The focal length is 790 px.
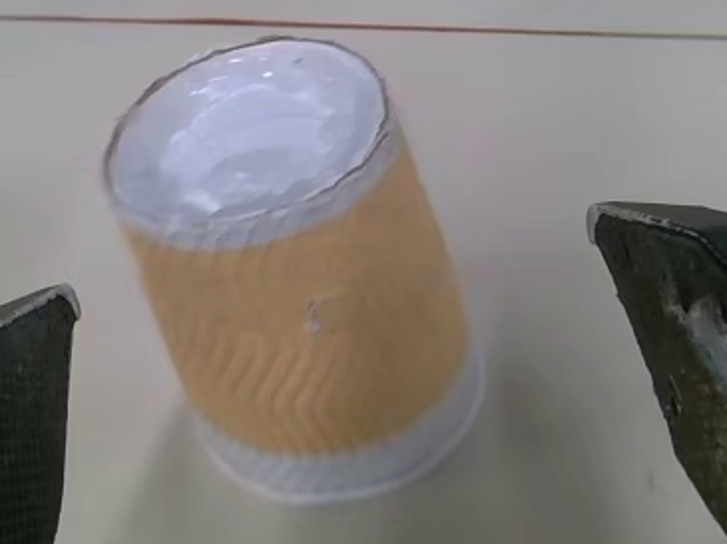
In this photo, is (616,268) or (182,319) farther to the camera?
(182,319)

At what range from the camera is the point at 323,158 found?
0.431 ft

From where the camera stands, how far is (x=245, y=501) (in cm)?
16.4

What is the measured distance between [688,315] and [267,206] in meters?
0.066

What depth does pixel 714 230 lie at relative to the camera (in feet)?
0.264

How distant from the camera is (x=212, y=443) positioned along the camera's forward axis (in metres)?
0.170

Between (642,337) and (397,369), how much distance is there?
58mm

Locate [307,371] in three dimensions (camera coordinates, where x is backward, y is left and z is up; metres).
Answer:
(-0.139, 0.010, -0.017)

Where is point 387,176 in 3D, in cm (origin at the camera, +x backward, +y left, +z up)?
(-13.2, -0.4, 1.6)

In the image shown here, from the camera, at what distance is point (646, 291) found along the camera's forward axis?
93 millimetres

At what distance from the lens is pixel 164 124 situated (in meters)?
0.140

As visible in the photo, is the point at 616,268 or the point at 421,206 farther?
the point at 421,206

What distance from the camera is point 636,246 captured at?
9.4 cm

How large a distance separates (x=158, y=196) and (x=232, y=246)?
17 mm

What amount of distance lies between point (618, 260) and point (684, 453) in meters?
0.024

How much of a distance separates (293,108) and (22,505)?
0.084 meters

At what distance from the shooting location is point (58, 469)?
0.089 metres

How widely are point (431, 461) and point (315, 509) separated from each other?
0.025 meters

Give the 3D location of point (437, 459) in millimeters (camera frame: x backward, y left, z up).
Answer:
(-162, -14, -37)

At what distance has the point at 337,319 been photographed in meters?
0.136

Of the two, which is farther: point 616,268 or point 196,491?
point 196,491
